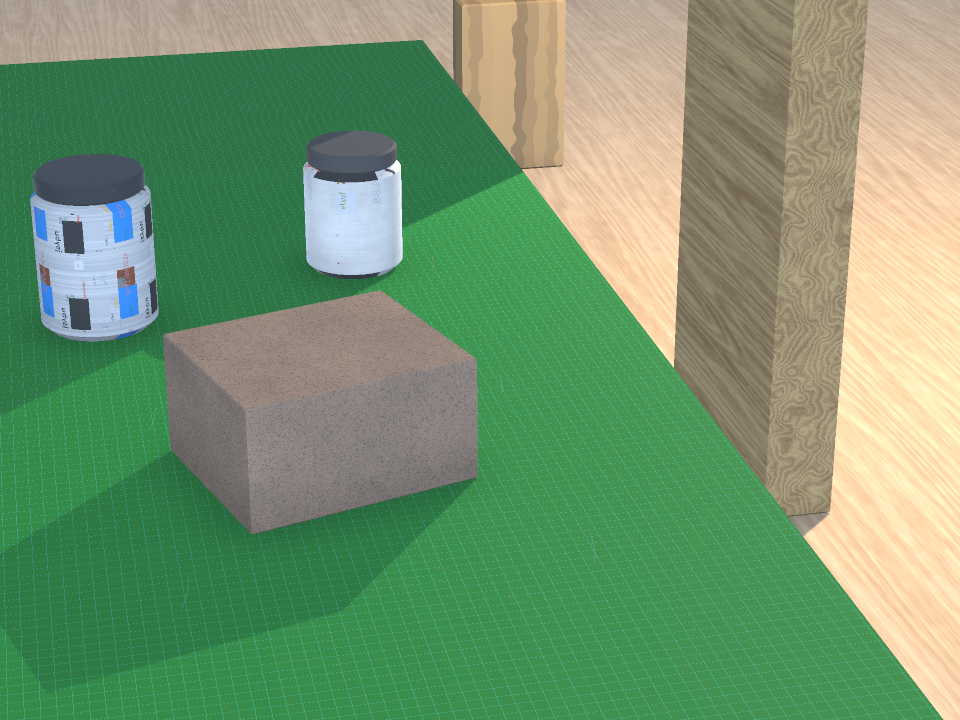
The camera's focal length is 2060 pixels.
Estimate depth: the jar at (94, 247).
Answer: around 5.0 feet
What's the depth of the box at (320, 409) in this frame?
Answer: around 4.2 feet
What is the distance between the camera and the point at (21, 230)?
Answer: around 5.9 feet
How far is the point at (317, 207) from where the picture was taken?
Answer: around 5.5 feet
Q: distance between the jar at (94, 247) and the box at (320, 409)?
Answer: around 1.1 feet
Report the point-to-point distance between the point at (723, 291) and the point at (21, 230).
Answer: around 4.2 feet
